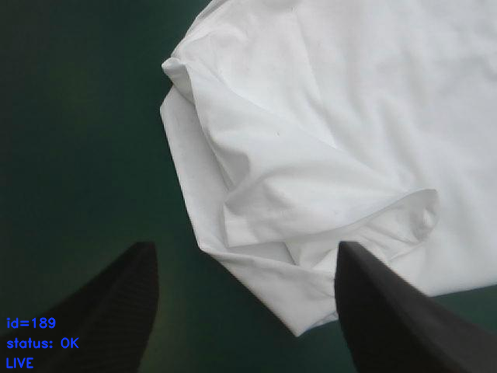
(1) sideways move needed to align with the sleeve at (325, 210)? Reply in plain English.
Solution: Roughly 0.056 metres right.
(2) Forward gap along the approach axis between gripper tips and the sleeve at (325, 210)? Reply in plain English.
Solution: Around 0.139 metres to go.
